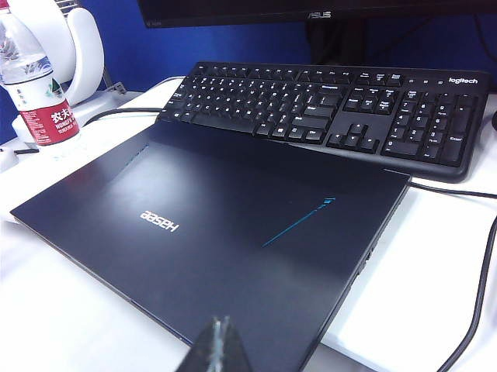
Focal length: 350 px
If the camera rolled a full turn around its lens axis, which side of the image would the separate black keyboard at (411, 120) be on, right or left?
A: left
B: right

B

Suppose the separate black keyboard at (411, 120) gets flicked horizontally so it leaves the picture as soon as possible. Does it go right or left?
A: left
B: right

B

